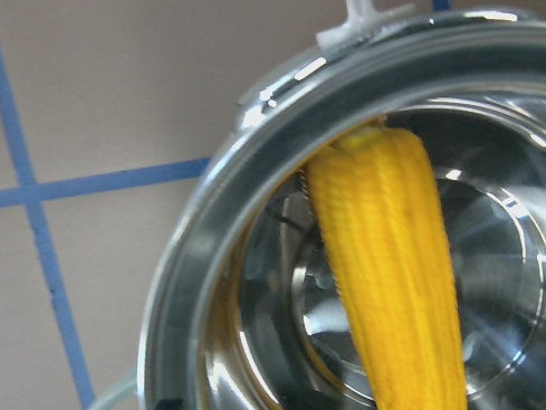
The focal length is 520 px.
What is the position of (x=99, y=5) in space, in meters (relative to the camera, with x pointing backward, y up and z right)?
(-0.276, 0.103, -0.089)

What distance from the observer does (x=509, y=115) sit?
0.756ft

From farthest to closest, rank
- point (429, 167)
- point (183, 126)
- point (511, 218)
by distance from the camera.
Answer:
1. point (183, 126)
2. point (511, 218)
3. point (429, 167)

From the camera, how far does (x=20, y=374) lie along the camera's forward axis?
0.319m

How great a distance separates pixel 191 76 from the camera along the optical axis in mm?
282

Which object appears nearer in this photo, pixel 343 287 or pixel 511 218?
pixel 343 287

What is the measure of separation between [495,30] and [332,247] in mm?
101

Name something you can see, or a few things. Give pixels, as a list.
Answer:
- steel wall (264,278)

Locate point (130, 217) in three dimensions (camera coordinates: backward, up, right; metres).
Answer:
(-0.298, -0.007, -0.081)

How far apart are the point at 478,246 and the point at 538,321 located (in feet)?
0.175

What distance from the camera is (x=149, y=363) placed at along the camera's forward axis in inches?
6.85

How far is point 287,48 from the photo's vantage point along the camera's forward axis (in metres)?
0.278

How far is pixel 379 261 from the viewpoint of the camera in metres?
0.206

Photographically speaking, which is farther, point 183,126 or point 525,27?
point 183,126

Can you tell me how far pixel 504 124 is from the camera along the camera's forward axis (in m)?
0.236

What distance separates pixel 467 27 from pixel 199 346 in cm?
13.6

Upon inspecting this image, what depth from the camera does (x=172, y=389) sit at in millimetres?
178

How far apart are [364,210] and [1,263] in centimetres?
22.0
